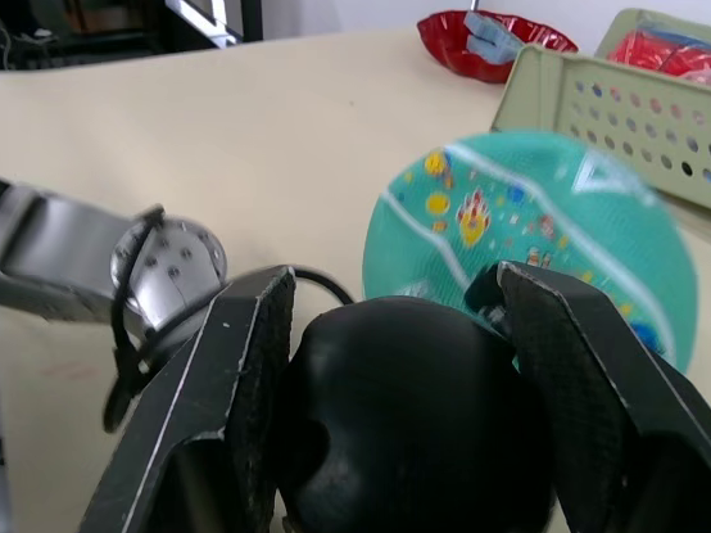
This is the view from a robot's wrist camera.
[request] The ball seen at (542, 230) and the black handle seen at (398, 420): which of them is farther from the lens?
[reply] The ball.
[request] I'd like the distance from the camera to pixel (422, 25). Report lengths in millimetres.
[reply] 749 mm.
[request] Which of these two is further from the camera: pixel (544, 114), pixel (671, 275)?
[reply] Pixel (544, 114).
